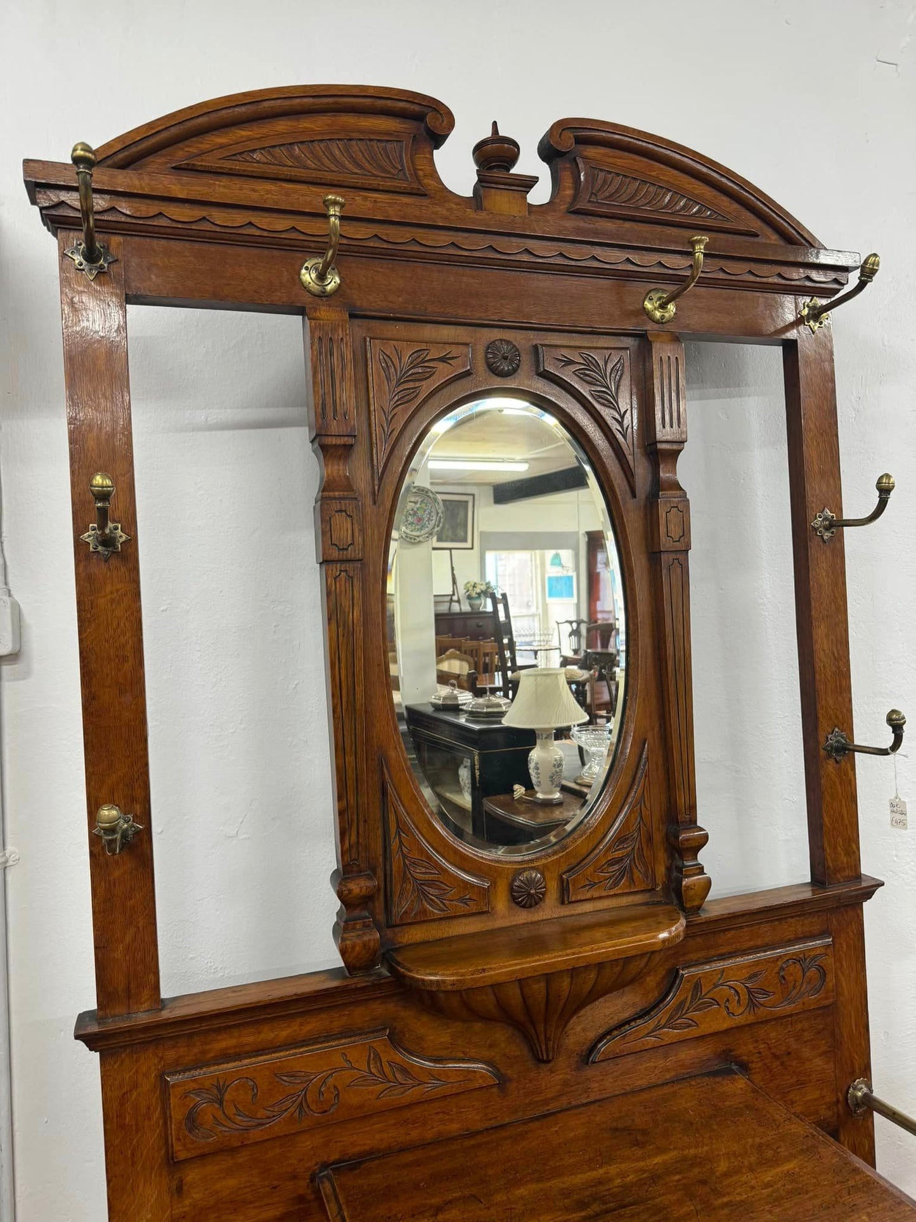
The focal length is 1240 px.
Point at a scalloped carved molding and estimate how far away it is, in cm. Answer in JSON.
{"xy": [430, 237], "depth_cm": 157.4}
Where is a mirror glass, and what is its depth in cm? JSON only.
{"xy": [504, 624], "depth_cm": 162.9}
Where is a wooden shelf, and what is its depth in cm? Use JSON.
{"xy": [536, 968], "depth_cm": 151.8}
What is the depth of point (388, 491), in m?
1.580
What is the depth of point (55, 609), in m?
1.639
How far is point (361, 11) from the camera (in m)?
1.781
